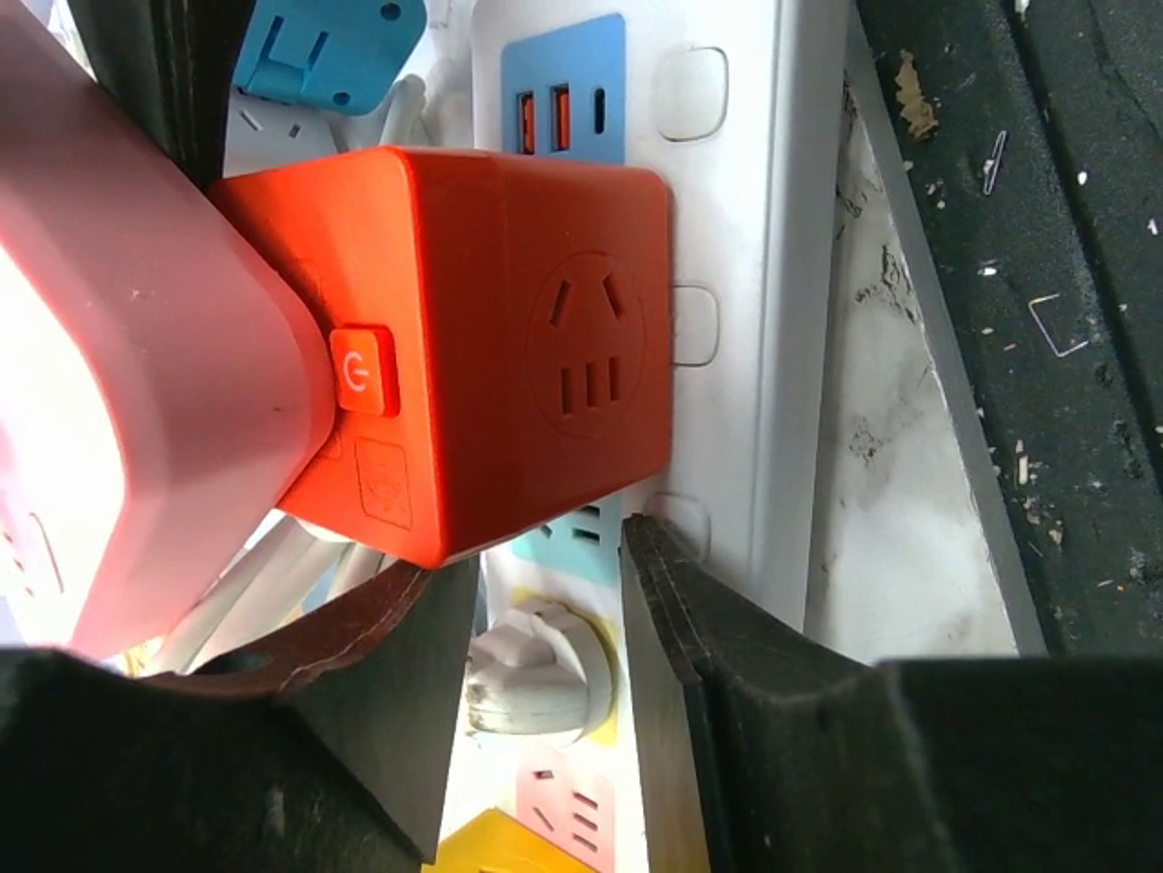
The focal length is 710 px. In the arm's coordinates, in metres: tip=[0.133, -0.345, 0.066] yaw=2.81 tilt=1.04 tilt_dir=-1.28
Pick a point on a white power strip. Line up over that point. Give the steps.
White power strip: pixel (733, 91)
Where the gripper would land: (580, 529)
Gap right in the image ≈ 0.043 m
Gap up in the image ≈ 0.078 m
Image right, in the arm's axes = (cos(yaw), sin(yaw)) = (cos(2.81), sin(2.81)) = (-0.946, 0.326)
Image up, in the arm's axes = (-sin(yaw), cos(yaw)) = (-0.326, -0.946)
Move = gap right × image right + gap up × image up = 0.043 × (-0.946, 0.326) + 0.078 × (-0.326, -0.946) = (-0.066, -0.060) m
Target = tip + move = (0.133, -0.345) + (-0.066, -0.060) = (0.067, -0.405) m
Distance to move = √((-0.066)² + (-0.060)²) = 0.089 m
Lined up before the move (within 0.02 m)? 0.089 ≥ 0.02, so no
